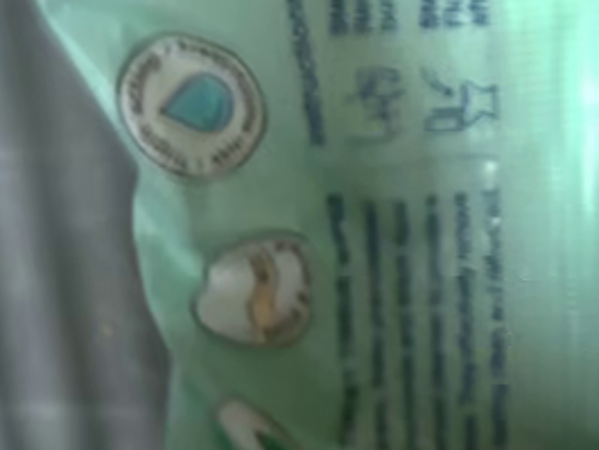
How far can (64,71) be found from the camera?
10.4 centimetres

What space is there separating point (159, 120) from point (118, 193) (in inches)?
1.56

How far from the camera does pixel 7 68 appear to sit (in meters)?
0.107

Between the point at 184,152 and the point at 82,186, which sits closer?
the point at 184,152

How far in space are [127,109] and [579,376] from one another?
47mm

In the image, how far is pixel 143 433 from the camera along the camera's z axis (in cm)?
11.3

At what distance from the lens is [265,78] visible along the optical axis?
0.214 feet

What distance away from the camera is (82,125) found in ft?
0.345

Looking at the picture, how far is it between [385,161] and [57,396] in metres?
0.072

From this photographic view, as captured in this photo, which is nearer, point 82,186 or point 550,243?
point 550,243

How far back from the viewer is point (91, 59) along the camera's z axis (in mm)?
68

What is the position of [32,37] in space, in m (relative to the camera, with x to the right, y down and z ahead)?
(-0.033, -0.024, 0.105)

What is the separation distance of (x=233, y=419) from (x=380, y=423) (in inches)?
0.53

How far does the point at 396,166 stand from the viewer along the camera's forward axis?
0.215 feet

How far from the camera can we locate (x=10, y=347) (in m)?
0.116

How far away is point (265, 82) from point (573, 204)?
0.029m

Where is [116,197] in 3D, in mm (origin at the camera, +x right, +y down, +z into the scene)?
(-24, -4, 106)

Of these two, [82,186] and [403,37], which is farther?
[82,186]

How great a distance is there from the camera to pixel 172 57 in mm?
67

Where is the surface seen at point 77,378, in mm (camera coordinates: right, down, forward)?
(-31, 22, 114)

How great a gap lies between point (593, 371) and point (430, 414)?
0.015 meters
